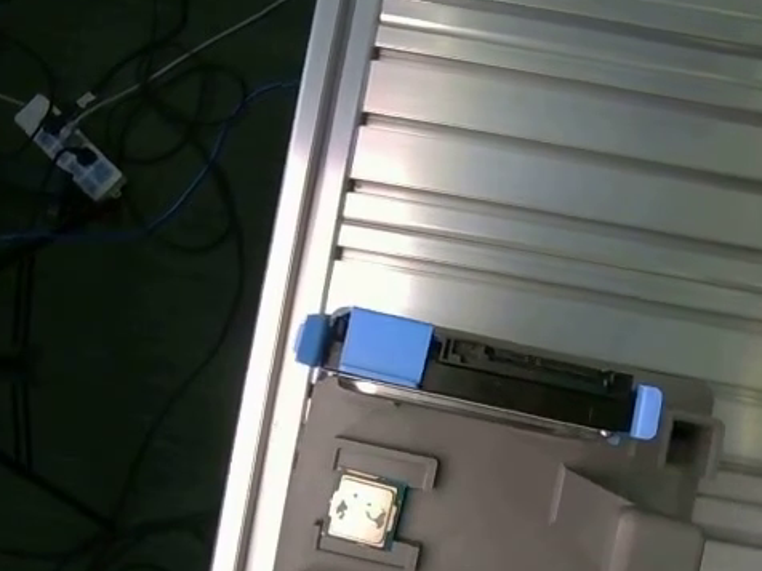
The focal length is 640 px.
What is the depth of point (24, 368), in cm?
118.0
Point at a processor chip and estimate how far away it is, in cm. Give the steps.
Pixel: (365, 503)
Endpoints: (330, 500), (397, 517)
Span in the image = √((397 − 330)² + (517 − 500)²) = 69 px
Actual span ≈ 3.6 cm
Depth = focal length × actual span ÷ span in the image = 640 × 3.6 ÷ 69 = 33.4 cm
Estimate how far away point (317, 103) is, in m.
0.361
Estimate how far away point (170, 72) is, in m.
1.202
